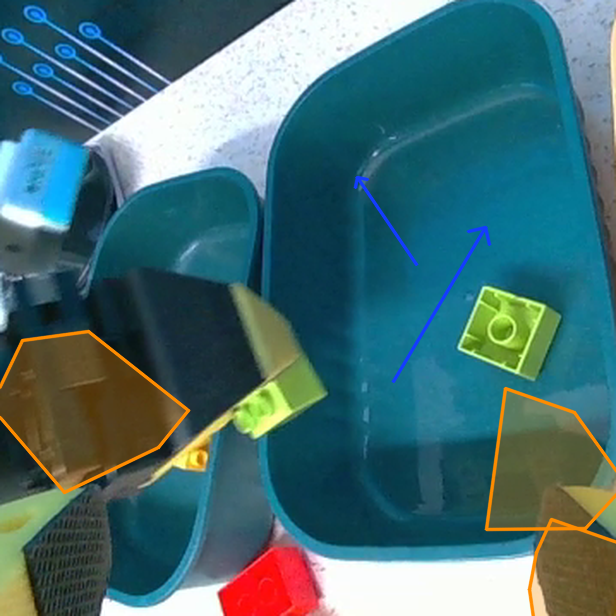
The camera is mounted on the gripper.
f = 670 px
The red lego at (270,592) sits 0.276 meters from the gripper's fingertips.
